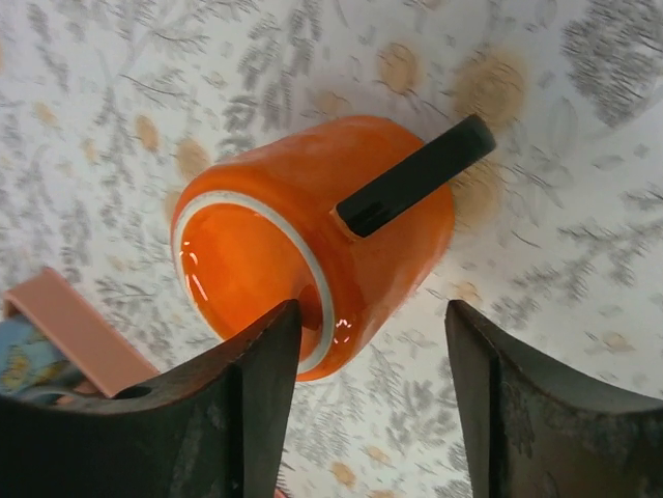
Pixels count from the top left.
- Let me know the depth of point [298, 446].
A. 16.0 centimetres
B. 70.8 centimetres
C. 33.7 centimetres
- C
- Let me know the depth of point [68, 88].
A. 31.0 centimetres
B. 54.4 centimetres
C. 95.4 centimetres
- A
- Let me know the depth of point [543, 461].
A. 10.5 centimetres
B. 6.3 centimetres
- B
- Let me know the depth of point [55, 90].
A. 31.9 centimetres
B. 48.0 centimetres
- A
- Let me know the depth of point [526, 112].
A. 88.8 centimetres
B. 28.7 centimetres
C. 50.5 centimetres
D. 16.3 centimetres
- D
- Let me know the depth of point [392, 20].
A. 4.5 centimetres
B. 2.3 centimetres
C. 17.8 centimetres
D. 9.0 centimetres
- C
